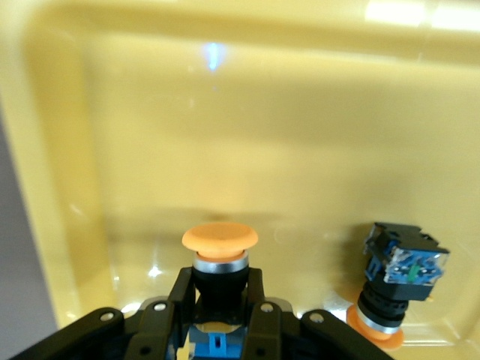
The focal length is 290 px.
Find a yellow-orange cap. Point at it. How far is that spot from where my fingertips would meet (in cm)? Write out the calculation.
Where the fingertips would meet: pixel (222, 286), depth ≈ 16.4 cm
Yellow-orange cap: pixel (219, 241), depth ≈ 14.9 cm
Forward = object depth − fingertip depth = 14.9 − 16.4 = -1.5 cm
Right of the fingertips ≈ -0.1 cm
Down from the fingertips ≈ -2.9 cm
Total distance = √(forward² + right² + down²) = √((-1.5)² + (-0.1)² + (-2.9)²) = 3.3 cm
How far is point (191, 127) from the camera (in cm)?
15.6
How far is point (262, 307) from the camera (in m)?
0.12
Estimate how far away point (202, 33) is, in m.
0.14
